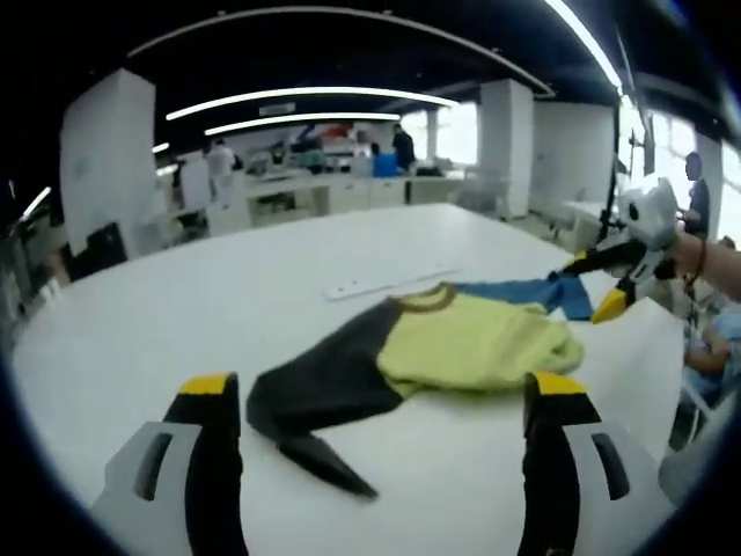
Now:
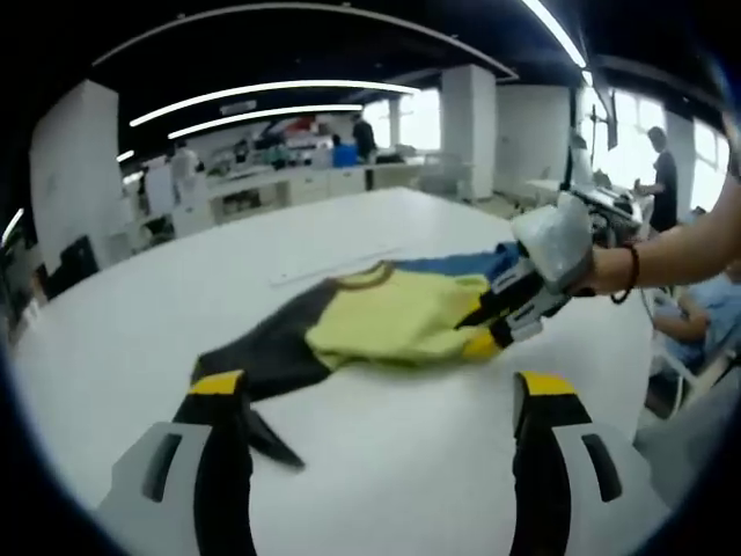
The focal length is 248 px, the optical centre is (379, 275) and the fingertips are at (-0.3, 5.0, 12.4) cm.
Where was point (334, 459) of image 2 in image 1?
[409, 490]
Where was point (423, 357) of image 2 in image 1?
[495, 387]
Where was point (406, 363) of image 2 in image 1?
[477, 393]
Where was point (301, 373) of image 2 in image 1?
[371, 400]
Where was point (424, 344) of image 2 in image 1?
[496, 373]
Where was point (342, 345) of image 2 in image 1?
[415, 372]
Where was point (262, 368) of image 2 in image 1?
[328, 393]
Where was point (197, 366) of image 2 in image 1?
[256, 386]
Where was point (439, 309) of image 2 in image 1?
[506, 338]
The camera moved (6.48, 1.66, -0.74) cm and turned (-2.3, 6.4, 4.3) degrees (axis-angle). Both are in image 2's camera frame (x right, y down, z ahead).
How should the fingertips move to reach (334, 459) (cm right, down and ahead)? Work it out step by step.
In image 1: (409, 490)
Lens distortion: too large to triangulate
Depth: about 17.7 cm
Right of the camera: about -4.2 cm
Down from the camera: about 16.7 cm
Offset = (right, down, depth) - fingertips = (-4.2, 16.7, 17.7) - (-0.3, 5.0, 12.4) = (-3.9, 11.7, 5.3) cm
Between the fingers? no
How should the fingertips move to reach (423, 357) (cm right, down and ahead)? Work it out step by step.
In image 1: (495, 387)
Lens distortion: too large to triangulate
Depth: about 25.9 cm
Right of the camera: about 4.8 cm
Down from the camera: about 9.0 cm
Offset = (right, down, depth) - fingertips = (4.8, 9.0, 25.9) - (-0.3, 5.0, 12.4) = (5.1, 4.0, 13.5) cm
Between the fingers? no
